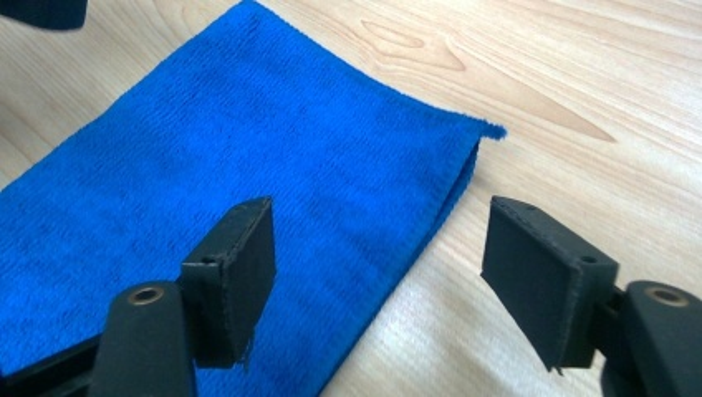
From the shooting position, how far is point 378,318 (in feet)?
0.415

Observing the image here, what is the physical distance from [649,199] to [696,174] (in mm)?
24

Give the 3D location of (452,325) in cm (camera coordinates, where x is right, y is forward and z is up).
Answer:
(3.5, 12.4, -4.4)

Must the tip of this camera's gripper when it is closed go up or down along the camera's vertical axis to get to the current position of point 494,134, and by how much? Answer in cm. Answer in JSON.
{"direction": "up", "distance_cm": 2.9}

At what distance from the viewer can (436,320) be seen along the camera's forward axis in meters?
0.125

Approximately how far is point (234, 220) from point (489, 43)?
162 millimetres

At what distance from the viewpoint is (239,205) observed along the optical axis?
0.092 meters

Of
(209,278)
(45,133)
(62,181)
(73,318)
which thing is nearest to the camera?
(209,278)

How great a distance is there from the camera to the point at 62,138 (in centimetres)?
17.0

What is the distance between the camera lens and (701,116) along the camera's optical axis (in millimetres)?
156

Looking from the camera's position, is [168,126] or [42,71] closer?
[168,126]

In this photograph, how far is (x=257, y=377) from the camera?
0.115m

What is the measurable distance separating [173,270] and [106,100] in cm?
10.6

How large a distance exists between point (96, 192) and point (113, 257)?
0.030 m

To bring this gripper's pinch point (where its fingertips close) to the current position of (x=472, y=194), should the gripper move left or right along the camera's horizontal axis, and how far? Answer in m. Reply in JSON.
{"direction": "right", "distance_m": 0.041}

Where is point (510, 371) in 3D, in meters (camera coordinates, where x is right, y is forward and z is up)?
(0.053, 0.117, -0.057)

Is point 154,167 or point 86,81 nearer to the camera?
point 154,167

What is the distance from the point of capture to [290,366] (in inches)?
4.57

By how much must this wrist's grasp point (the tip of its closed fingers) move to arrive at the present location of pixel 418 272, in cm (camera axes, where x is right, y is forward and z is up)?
(1.6, 2.1, -2.1)

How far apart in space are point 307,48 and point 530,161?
0.111 metres

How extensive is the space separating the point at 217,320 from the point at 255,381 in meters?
0.060

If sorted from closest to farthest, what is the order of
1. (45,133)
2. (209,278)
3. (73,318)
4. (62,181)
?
(209,278), (73,318), (62,181), (45,133)

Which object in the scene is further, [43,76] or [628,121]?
[43,76]

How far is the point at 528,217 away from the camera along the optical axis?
0.084 metres

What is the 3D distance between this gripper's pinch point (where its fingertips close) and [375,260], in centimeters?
2.2

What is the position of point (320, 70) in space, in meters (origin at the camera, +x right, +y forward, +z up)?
(-0.014, 0.165, 0.059)

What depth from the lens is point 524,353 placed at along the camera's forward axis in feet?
0.391
